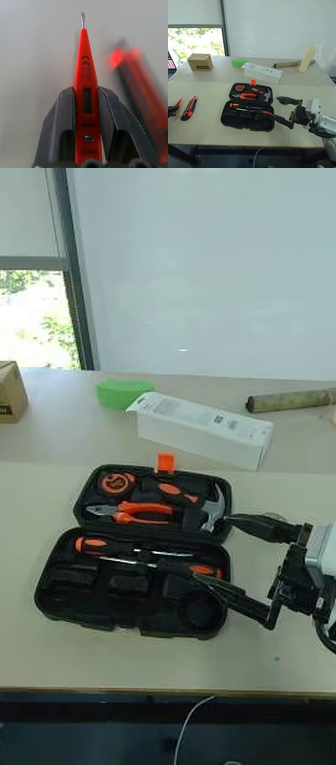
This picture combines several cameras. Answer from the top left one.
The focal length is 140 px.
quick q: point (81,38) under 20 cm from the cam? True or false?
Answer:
True.
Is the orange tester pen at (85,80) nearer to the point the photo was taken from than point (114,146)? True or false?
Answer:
False.
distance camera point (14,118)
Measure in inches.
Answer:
3.4 in.
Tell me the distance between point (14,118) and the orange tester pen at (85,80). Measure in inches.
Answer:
2.1 in.
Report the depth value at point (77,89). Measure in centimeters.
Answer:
8.8 cm.
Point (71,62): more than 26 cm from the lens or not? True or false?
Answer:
False.
